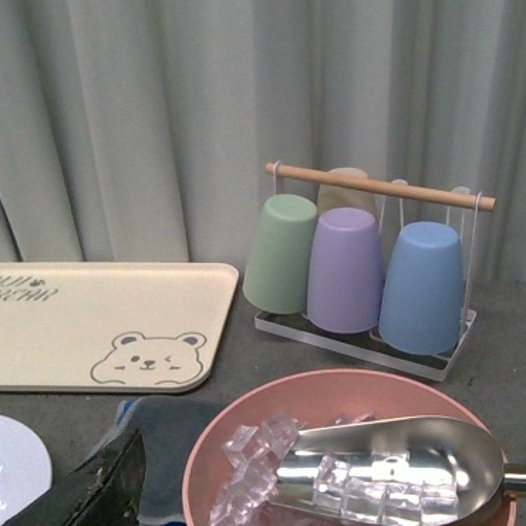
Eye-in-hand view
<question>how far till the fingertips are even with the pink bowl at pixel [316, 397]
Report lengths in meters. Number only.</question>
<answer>0.266</answer>
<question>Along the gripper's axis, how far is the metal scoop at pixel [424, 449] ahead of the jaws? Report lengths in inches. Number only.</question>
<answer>7.6</answer>
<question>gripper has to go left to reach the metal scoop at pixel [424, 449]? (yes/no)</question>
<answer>no</answer>
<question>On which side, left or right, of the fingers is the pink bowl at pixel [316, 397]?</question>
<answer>left</answer>
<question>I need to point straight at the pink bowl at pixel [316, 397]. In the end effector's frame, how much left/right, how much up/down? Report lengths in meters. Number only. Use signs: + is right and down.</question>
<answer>[-0.011, 0.200]</answer>
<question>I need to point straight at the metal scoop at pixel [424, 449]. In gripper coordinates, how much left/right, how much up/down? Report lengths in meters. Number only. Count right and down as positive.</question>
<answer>[0.058, 0.185]</answer>
